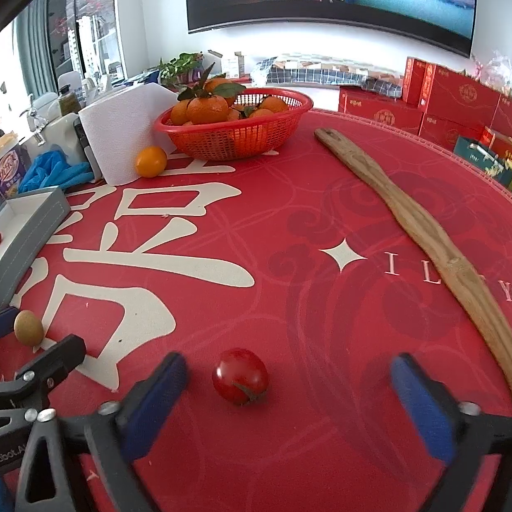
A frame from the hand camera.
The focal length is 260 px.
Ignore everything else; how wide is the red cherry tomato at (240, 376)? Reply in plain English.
0.9 in
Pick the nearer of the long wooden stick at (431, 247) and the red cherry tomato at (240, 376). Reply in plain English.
Closer: the red cherry tomato
